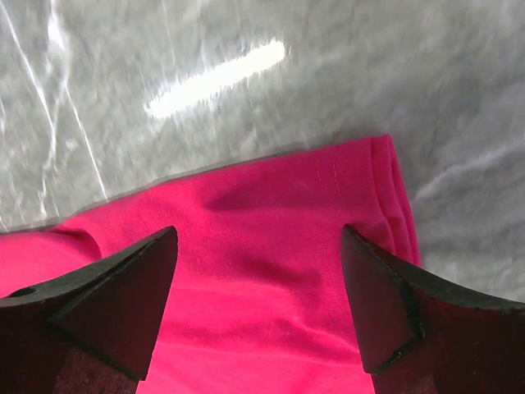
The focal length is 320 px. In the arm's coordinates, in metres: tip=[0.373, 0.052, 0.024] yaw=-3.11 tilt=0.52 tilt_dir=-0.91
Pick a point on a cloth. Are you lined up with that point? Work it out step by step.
Cloth: pixel (257, 320)
Where the gripper would land: (262, 227)
Gap right in the picture ≈ -0.004 m
Gap up in the picture ≈ -0.061 m
Picture right, in the arm's axes = (cos(yaw), sin(yaw)) = (cos(-3.11), sin(-3.11)) = (-1.000, -0.032)
Picture up, in the arm's axes = (-sin(yaw), cos(yaw)) = (0.032, -1.000)
Move = gap right × picture right + gap up × picture up = -0.004 × (-1.000, -0.032) + (-0.061) × (0.032, -1.000) = (0.002, 0.061) m
New position = tip + move = (0.373, 0.052) + (0.002, 0.061) = (0.375, 0.113) m
Distance to move = √(0.002² + 0.061²) = 0.061 m
Lined up (within 0.02 m)? 0.061 ≥ 0.02, so no
